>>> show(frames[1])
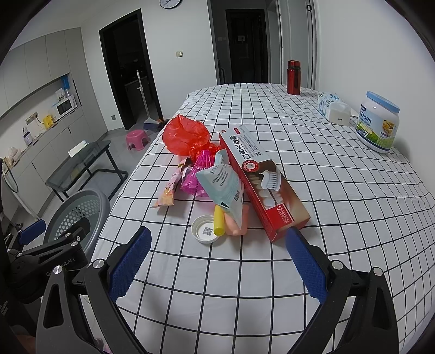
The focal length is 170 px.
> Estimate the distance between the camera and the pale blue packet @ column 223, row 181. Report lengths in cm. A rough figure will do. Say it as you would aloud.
Eighteen centimetres.
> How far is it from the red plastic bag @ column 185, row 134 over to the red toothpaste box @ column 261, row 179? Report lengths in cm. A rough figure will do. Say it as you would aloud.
Seventeen centimetres.
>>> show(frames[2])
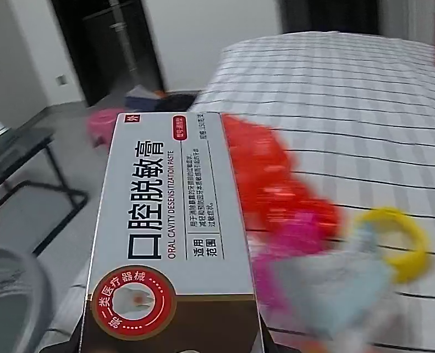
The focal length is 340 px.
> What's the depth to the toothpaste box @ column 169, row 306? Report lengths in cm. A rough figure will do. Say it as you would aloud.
Nine centimetres.
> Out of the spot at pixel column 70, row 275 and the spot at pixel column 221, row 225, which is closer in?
The spot at pixel column 221, row 225.
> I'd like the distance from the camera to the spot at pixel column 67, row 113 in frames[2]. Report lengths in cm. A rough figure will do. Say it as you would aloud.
Two hundred eighty-eight centimetres.
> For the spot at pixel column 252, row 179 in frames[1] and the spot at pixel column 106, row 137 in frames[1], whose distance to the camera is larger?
The spot at pixel column 106, row 137 in frames[1].
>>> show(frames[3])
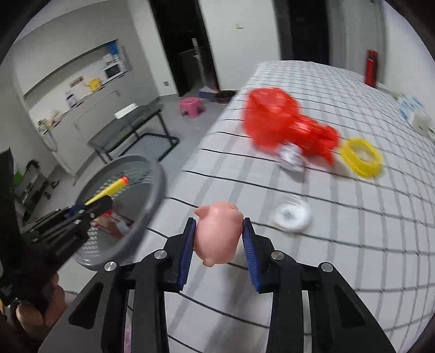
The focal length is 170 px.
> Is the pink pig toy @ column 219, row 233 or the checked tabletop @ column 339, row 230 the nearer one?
The pink pig toy.
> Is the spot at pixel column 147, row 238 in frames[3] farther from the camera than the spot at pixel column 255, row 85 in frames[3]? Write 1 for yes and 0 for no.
0
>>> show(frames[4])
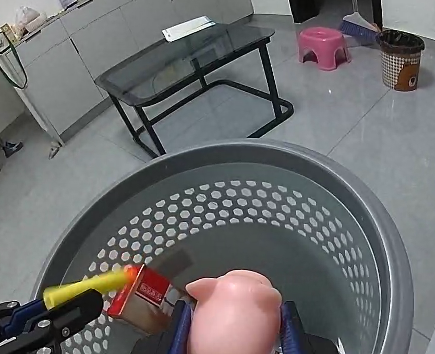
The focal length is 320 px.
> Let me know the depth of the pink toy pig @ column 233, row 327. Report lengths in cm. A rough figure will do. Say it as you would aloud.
Ten centimetres.
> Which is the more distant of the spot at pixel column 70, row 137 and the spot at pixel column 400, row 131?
The spot at pixel column 70, row 137.
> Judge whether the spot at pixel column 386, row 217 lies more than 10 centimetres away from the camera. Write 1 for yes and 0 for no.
1
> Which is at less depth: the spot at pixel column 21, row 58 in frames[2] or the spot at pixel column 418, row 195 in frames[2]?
The spot at pixel column 418, row 195 in frames[2].
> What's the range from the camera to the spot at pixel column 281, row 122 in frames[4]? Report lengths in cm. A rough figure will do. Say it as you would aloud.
One hundred fifty-one centimetres.
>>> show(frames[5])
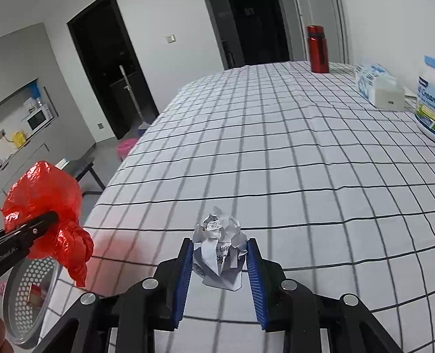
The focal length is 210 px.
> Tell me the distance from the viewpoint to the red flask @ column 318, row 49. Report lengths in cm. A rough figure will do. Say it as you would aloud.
Fifty-seven centimetres.
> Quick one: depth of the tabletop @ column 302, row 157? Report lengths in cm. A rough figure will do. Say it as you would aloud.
Twenty-seven centimetres.
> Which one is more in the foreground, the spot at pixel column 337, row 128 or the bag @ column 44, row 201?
The bag @ column 44, row 201.
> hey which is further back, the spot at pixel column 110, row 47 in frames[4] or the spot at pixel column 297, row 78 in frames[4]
The spot at pixel column 110, row 47 in frames[4].
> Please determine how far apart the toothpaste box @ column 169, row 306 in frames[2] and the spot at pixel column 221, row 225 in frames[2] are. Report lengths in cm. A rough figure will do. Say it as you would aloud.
Four centimetres.
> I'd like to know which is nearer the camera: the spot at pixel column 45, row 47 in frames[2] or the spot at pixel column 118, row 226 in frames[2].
The spot at pixel column 118, row 226 in frames[2].
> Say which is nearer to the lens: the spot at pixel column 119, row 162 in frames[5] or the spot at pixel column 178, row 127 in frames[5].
The spot at pixel column 178, row 127 in frames[5].
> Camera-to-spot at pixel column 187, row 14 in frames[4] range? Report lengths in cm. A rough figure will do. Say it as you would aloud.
Two hundred forty-one centimetres.
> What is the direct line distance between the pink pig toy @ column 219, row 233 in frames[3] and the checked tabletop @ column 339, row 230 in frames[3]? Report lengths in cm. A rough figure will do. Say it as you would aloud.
Thirteen centimetres.
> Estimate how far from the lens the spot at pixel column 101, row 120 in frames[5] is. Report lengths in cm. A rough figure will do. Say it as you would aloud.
Two hundred sixty-two centimetres.
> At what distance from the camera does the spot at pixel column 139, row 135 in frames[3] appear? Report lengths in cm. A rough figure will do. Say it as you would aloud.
One hundred ninety-six centimetres.
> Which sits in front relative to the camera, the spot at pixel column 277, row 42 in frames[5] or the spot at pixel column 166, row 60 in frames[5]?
The spot at pixel column 166, row 60 in frames[5].
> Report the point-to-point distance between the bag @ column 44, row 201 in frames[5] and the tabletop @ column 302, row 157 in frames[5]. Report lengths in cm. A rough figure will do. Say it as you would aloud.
Thirty-one centimetres.
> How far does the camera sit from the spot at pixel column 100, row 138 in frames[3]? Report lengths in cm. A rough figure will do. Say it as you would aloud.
One hundred twenty-five centimetres.
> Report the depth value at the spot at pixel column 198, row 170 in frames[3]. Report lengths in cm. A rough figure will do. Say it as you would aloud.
Twenty-three centimetres.
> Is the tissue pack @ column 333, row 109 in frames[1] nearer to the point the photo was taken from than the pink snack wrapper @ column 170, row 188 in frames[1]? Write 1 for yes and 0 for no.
0
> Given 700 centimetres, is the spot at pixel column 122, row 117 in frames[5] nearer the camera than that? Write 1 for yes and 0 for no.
1
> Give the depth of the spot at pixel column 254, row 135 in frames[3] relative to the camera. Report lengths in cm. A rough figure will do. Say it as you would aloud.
Twenty-two centimetres.
